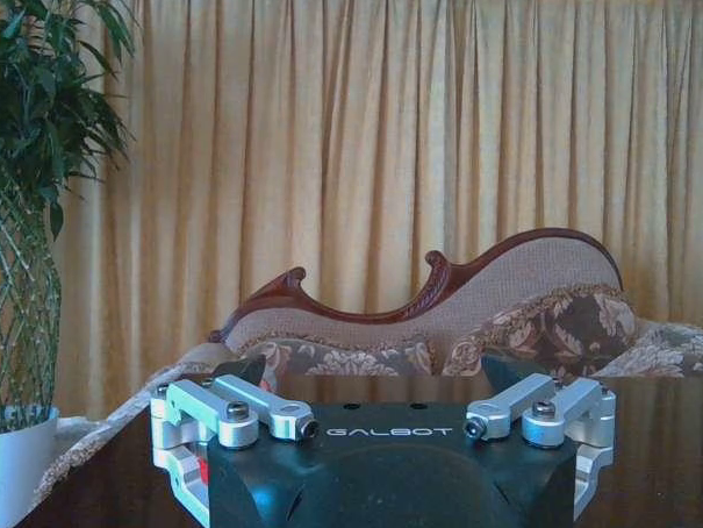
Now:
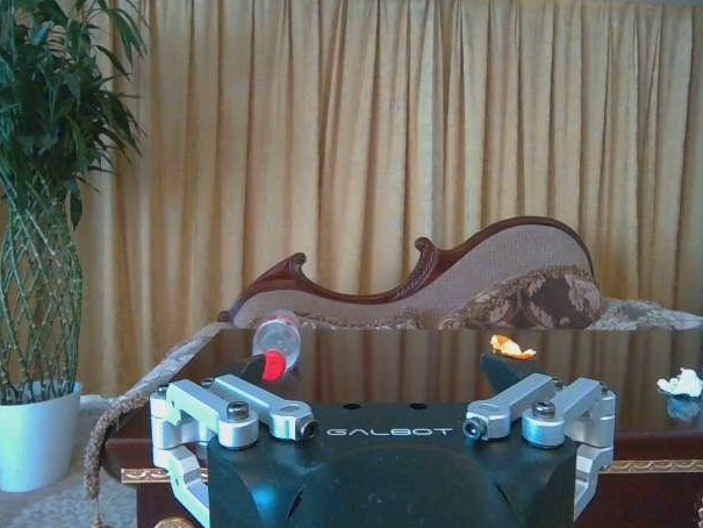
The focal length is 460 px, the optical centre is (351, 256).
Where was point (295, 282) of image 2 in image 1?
[294, 299]
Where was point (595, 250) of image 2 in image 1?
[622, 265]
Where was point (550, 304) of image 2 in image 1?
[577, 327]
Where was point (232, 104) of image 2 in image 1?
[230, 106]
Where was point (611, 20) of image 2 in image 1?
[638, 17]
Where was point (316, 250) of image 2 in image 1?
[319, 264]
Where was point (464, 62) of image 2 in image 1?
[478, 62]
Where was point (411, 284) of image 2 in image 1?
[422, 302]
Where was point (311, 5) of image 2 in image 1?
[315, 1]
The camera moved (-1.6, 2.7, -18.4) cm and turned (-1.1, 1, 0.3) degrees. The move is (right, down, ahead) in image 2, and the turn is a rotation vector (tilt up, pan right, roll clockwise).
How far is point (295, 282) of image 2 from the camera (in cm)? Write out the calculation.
In image 1: (294, 299)
Lens distortion: small
With the camera's turn undone = (294, 299) rotated by (1.1, -1, -0.3) degrees = (286, 291)
Parallax in x = 286 - 295 = -9 px, too small to triangulate
Estimated depth ≈ 200.2 cm
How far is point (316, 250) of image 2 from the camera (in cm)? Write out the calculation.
In image 1: (319, 264)
Lens distortion: small
With the camera's turn undone = (319, 264) rotated by (1.1, -1, -0.3) degrees = (311, 255)
Parallax in x = 311 - 316 = -5 px, too small to triangulate
Estimated depth ≈ 250.5 cm
